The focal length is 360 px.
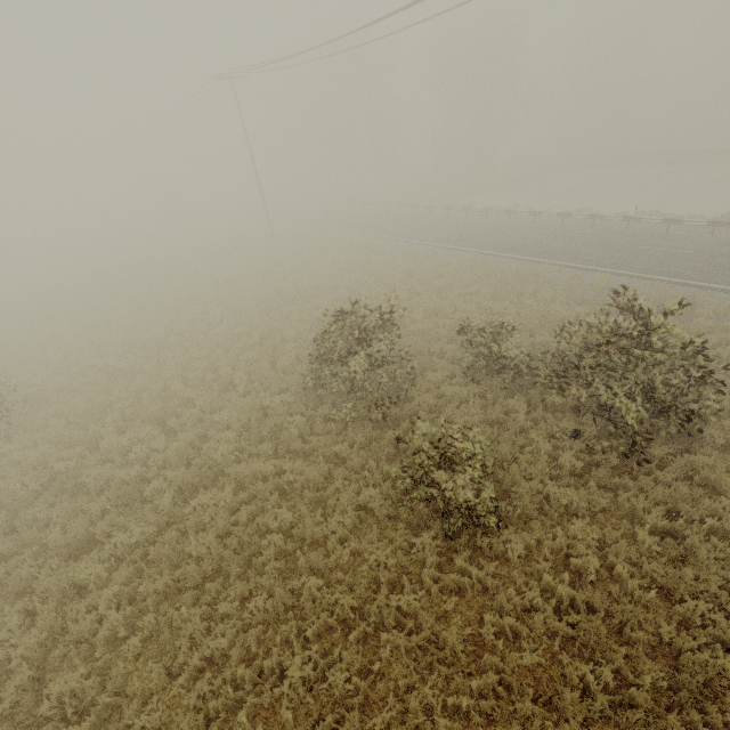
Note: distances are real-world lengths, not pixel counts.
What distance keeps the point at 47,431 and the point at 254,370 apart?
6886 millimetres

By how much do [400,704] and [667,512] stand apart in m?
6.21

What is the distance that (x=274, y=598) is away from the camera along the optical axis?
6523mm

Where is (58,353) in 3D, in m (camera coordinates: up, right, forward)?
(0.58, -14.78, 17.61)

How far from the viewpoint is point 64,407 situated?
1317cm

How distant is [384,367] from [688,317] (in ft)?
37.4

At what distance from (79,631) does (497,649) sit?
7.26 meters

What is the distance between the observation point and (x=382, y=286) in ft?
64.1

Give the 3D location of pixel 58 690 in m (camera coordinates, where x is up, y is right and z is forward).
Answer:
(-4.95, -4.65, 5.54)

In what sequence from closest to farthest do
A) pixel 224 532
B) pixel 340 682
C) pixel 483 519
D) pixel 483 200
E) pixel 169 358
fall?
pixel 340 682
pixel 483 519
pixel 224 532
pixel 169 358
pixel 483 200

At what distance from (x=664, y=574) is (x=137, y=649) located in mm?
9044

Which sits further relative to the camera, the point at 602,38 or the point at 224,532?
the point at 602,38

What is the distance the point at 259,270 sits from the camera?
24.3m

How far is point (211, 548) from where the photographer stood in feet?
24.2

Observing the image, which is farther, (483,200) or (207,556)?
(483,200)

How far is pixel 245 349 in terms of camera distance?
15.3 metres

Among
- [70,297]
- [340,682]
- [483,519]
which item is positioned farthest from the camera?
[70,297]

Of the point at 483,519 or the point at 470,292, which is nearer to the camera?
the point at 483,519

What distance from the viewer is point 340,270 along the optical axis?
72.9 ft

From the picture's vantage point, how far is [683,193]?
31.1 m
